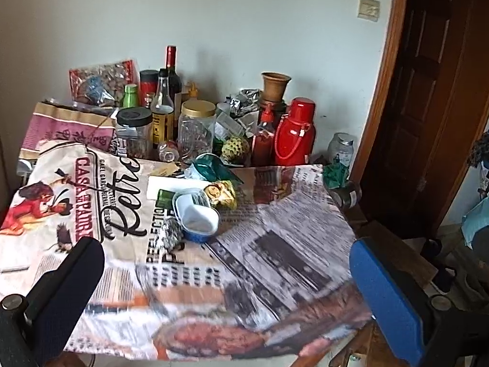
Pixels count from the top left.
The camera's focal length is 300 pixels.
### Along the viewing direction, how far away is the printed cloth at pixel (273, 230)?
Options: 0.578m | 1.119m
0.578m

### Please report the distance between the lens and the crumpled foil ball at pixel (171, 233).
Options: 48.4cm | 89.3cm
48.4cm

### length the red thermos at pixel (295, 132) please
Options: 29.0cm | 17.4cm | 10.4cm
17.4cm

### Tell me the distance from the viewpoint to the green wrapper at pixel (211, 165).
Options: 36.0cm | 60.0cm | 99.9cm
60.0cm

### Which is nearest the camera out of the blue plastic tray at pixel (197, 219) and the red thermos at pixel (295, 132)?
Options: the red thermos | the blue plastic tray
the blue plastic tray

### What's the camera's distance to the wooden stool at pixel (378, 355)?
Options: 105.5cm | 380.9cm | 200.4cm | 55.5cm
55.5cm

